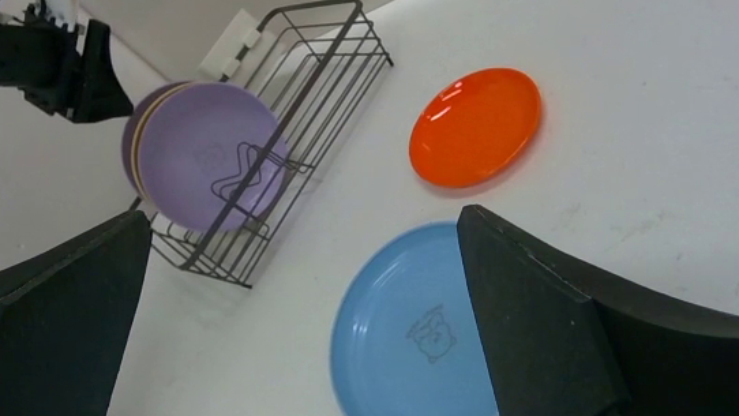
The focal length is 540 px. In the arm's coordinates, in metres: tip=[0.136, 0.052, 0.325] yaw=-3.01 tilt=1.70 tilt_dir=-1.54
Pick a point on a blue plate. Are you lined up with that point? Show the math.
Blue plate: at (411, 382)
Going straight down, the gripper lands: below the image
Error right in the image ≈ -0.148 m
Error up in the image ≈ 0.108 m
Image right, in the arm's axes = (cos(yaw), sin(yaw)) = (cos(-3.01), sin(-3.01)) = (-0.991, -0.131)
Image up, in the arm's axes = (-sin(yaw), cos(yaw)) = (0.131, -0.991)
Move = error right * image right + error up * image up = -0.148 * (-0.991, -0.131) + 0.108 * (0.131, -0.991) = (0.161, -0.088) m
Target = tip + move = (0.136, 0.052) + (0.161, -0.088) = (0.297, -0.036) m
Distance to move = sqrt(0.161^2 + (-0.088)^2) = 0.183 m
Lined up (within 0.02 m)? 0.183 >= 0.02, so no
